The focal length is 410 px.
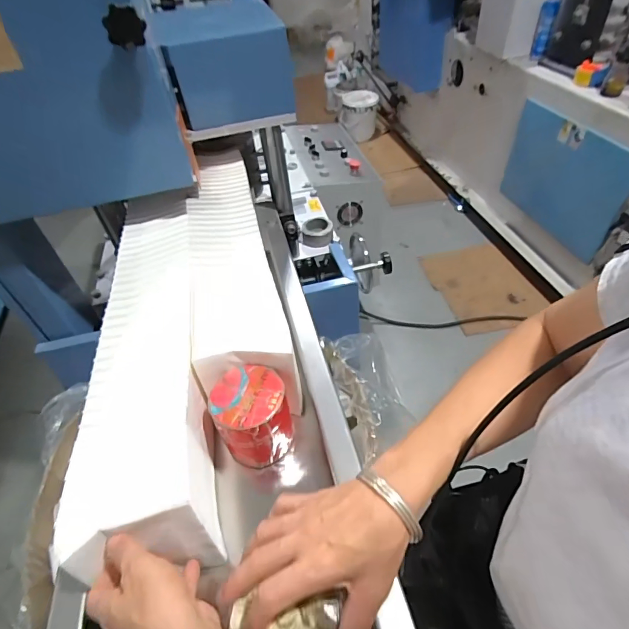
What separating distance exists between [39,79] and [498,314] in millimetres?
1650

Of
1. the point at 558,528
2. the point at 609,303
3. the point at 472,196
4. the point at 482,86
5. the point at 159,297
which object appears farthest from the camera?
the point at 472,196

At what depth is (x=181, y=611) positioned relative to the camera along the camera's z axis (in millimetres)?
282

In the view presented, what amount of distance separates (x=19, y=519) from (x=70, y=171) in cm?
144.0

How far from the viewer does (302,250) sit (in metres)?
0.996

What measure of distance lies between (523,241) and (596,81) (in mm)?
685

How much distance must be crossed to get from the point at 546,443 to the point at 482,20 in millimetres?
2266

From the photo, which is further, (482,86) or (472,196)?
(472,196)

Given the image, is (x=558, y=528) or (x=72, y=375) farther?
(x=72, y=375)

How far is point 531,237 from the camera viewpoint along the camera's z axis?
6.307ft

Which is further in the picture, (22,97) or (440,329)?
(440,329)

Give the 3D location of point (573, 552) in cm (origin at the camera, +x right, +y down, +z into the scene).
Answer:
(13.3, 12.2, 21.0)

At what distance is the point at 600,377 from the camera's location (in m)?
0.241

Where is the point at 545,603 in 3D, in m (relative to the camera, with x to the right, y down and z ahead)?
(0.126, 0.157, 0.222)

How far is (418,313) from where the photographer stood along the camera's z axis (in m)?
1.727

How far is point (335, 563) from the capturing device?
0.285 metres

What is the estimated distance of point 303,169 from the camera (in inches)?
50.96

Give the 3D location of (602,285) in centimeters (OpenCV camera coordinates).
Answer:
(20.7, -2.1, 29.5)

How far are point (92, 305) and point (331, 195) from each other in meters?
0.739

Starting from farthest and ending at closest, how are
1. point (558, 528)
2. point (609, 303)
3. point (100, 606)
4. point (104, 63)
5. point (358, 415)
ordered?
1. point (358, 415)
2. point (104, 63)
3. point (100, 606)
4. point (609, 303)
5. point (558, 528)

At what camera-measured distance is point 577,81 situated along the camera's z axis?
4.907 ft

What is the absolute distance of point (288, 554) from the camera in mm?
303

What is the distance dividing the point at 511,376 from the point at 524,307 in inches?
59.40
